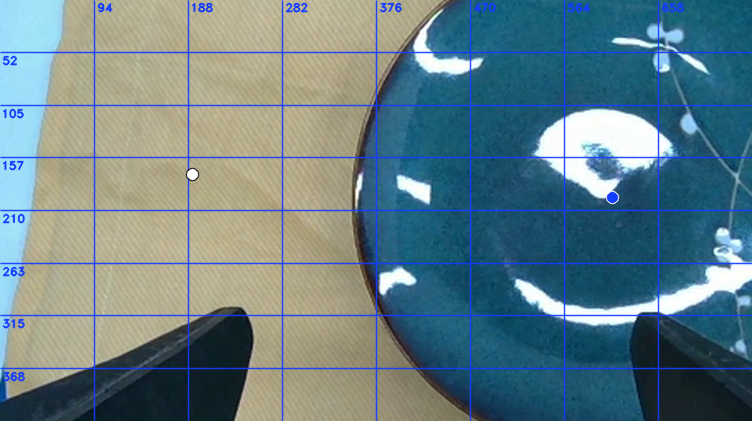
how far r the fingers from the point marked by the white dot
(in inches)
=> 7.8
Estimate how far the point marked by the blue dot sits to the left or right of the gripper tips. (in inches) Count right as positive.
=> 2.8
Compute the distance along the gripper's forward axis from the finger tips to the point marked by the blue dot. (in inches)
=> 4.7
